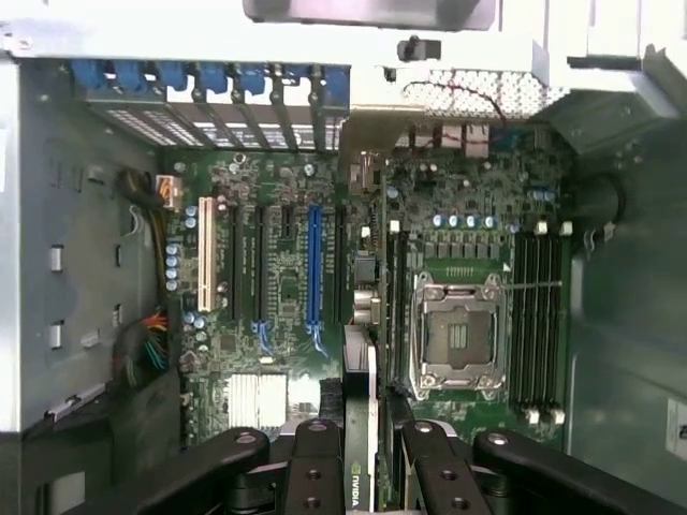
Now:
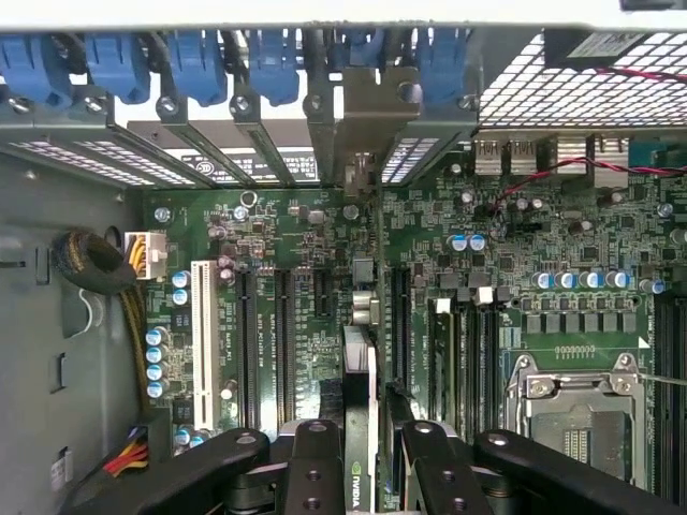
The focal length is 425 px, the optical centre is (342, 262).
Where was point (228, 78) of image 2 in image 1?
[229, 80]
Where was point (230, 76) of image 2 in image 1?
[230, 79]
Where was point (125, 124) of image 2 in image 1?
[172, 103]
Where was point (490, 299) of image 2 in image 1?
[397, 229]
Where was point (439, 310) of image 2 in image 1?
[363, 235]
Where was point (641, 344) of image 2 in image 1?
[505, 268]
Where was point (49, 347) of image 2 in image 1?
[112, 239]
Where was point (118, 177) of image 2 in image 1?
[154, 137]
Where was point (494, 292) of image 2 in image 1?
[400, 224]
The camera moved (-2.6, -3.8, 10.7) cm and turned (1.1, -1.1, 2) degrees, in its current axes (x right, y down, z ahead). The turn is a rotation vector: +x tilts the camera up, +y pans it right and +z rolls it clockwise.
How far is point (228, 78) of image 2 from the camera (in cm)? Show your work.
In image 1: (229, 80)
Lens distortion: small
Corrected for the turn = (229, 80) rotated by (-1.1, 1.1, -2) degrees = (232, 94)
Shift in y = 94 - 78 = 16 px
Pixels from centre = 94 - 262 = -168 px
Depth = (focal length × move down - pixels from centre × move ahead) / shift = (425 × (-3.8) - (-168) × 10.7) / 16 = (-1615 - (-1797.6)) / 16 = 182.6 / 16 = 11.4 cm
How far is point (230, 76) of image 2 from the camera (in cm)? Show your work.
In image 1: (230, 79)
Lens distortion: small
Corrected for the turn = (230, 79) rotated by (-1.1, 1.1, -2) degrees = (233, 93)
Shift in y = 93 - 76 = 17 px
Pixels from centre = 93 - 262 = -169 px
Depth = (focal length × move down - pixels from centre × move ahead) / shift = (425 × (-3.8) - (-169) × 10.7) / 17 = (-1615 - (-1808.3)) / 17 = 193.3 / 17 = 11.4 cm
